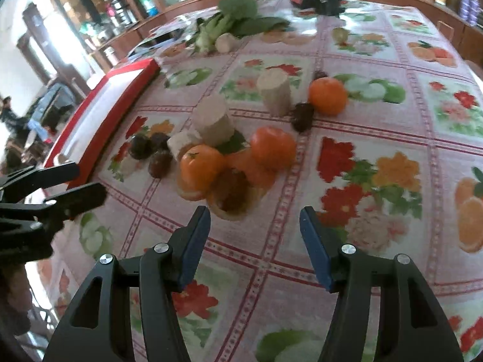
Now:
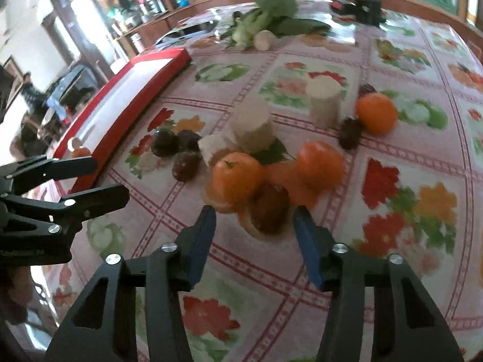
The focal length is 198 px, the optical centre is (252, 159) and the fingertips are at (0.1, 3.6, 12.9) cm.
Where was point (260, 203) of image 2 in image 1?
[222, 187]
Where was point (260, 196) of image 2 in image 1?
[221, 180]
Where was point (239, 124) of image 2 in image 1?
[198, 121]
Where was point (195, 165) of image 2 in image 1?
[168, 163]
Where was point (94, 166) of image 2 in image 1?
[77, 172]
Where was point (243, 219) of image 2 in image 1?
[211, 203]
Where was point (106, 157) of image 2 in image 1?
[90, 167]
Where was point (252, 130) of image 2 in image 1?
[211, 124]
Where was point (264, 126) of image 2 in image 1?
[222, 121]
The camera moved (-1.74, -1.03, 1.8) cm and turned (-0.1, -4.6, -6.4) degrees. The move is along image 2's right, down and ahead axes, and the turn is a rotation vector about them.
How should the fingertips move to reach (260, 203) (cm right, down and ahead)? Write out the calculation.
Same point in image 1: (222, 187)
Lens distortion: small
With the camera's turn undone = (222, 187) rotated by (0.1, 4.6, 6.4) degrees = (235, 184)
Disparity in x = 235 - 260 = -25 px
Pixels from centre = 235 - 252 = -17 px
Depth = (focal length × move right - pixels from centre × move ahead) / disparity = (198 × (-1.74) - (-17) × 1.8) / (-25) = (-344.52 - (-30.6)) / (-25) = -313.92 / (-25) = 12.6 cm
Right of the camera = (x - centre x) × depth / focal length = (260 - 252) × 12.6 / 198 = 0.5 cm
Down from the camera = (y - centre y) × depth / focal length = (203 - 159) × 12.6 / 198 = 2.8 cm
From the fingertips = (right, down, depth) - fingertips = (0.5, 2.8, 12.6) - (0.1, 3.6, 12.9) = (0.4, -0.8, -0.3) cm
Between the fingers? yes
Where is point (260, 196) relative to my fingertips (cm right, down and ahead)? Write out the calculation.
Same point in image 1: (221, 180)
Lens distortion: small
With the camera's turn undone = (221, 180) rotated by (0.1, 4.6, 6.4) degrees = (235, 177)
Disparity in x = 235 - 260 = -25 px
Pixels from centre = 235 - 252 = -17 px
Depth = (focal length × move right - pixels from centre × move ahead) / disparity = (198 × (-1.74) - (-17) × 1.8) / (-25) = (-344.52 - (-30.6)) / (-25) = -313.92 / (-25) = 12.6 cm
Right of the camera = (x - centre x) × depth / focal length = (260 - 252) × 12.6 / 198 = 0.5 cm
Down from the camera = (y - centre y) × depth / focal length = (196 - 159) × 12.6 / 198 = 2.4 cm
From the fingertips = (right, down, depth) - fingertips = (0.5, 2.4, 12.6) - (0.1, 3.6, 12.9) = (0.4, -1.2, -0.3) cm
Between the fingers? maybe
